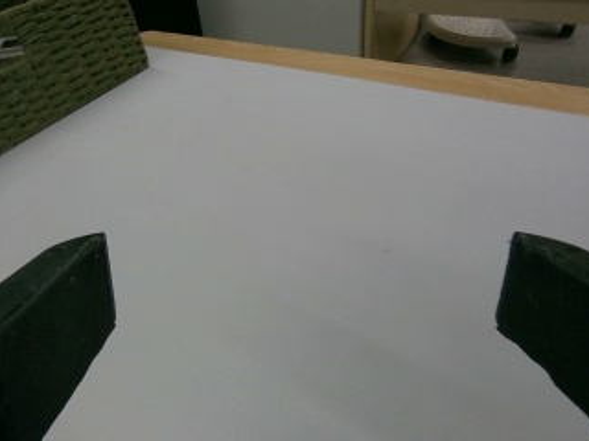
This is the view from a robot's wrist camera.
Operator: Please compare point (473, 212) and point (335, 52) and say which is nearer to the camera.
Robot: point (473, 212)
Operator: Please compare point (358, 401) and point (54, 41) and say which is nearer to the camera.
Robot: point (358, 401)
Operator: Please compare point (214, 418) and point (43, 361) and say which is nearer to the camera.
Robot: point (43, 361)
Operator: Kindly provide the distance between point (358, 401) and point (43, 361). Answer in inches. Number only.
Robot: 6.9
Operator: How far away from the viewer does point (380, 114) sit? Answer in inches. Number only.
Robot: 15.6
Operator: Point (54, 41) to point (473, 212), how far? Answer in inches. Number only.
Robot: 18.0
